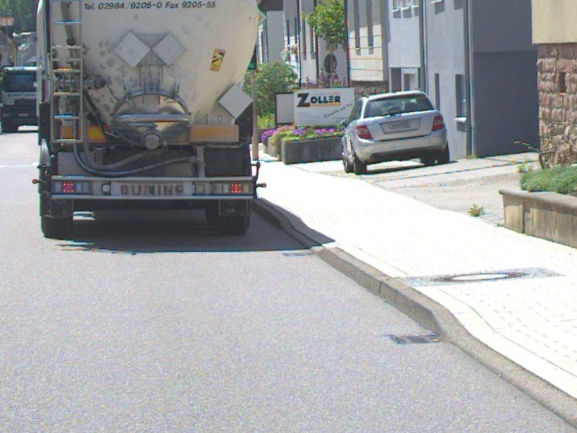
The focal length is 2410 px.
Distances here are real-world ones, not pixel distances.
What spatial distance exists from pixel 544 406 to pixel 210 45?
14957mm

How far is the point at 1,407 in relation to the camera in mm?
12188

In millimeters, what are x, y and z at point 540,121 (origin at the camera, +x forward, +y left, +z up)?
(44350, -4639, 1727)

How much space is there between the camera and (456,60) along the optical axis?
49.8m

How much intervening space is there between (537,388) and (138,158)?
1494 centimetres

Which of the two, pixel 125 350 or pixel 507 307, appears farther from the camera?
pixel 507 307

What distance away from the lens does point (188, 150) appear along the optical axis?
88.5 feet

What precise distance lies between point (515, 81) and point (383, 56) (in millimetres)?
19939

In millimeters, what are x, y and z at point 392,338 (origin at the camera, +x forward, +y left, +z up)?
(15654, -669, -781)

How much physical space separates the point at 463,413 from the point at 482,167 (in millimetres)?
27812

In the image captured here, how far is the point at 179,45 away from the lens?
1040 inches

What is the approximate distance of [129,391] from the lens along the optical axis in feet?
42.0

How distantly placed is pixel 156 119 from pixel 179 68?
0.67 metres

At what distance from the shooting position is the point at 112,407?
39.8 feet

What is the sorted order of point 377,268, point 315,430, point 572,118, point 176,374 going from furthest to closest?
point 572,118, point 377,268, point 176,374, point 315,430

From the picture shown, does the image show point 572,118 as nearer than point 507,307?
No

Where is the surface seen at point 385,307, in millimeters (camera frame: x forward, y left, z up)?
(18262, -733, -677)

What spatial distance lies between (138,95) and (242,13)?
1.46 metres

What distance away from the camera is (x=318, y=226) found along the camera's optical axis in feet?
98.6

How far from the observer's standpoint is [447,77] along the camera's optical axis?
168ft

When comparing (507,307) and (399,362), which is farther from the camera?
(507,307)

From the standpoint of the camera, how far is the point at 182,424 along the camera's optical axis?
1146cm

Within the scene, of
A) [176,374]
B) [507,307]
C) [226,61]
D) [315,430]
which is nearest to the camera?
[315,430]
